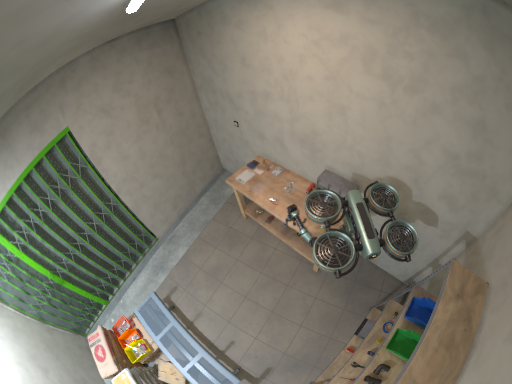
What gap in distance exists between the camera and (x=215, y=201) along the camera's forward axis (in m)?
3.50

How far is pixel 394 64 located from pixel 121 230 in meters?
3.66

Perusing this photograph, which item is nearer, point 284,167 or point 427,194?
point 427,194

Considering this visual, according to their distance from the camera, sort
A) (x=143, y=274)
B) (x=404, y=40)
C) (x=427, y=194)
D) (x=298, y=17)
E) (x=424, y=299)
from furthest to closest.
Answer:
1. (x=143, y=274)
2. (x=427, y=194)
3. (x=298, y=17)
4. (x=424, y=299)
5. (x=404, y=40)

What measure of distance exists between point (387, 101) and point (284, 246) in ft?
7.32

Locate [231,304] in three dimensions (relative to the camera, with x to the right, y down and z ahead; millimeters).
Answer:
(-317, 1455, 2270)

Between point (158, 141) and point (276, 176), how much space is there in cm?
176.4

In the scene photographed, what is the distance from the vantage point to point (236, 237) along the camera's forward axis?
9.666 ft

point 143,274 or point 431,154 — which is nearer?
point 431,154

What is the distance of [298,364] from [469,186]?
2.41 metres

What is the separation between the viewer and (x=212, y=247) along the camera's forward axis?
288.8 centimetres

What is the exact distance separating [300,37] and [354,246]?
1540 mm

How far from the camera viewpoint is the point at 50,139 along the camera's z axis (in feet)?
4.08

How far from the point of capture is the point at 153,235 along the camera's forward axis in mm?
3193

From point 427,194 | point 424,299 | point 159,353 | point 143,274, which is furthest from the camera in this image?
point 143,274

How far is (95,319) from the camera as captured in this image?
6.944ft

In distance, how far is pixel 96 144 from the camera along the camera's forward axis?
5.855 feet

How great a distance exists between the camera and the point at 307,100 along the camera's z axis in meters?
1.58

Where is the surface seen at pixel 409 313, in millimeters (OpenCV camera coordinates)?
(1138, 901, 959)

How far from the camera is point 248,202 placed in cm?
336.6

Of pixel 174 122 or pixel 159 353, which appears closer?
pixel 159 353

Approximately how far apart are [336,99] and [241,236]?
7.484 feet

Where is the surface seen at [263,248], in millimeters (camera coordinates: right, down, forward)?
(107, 807, 2755)
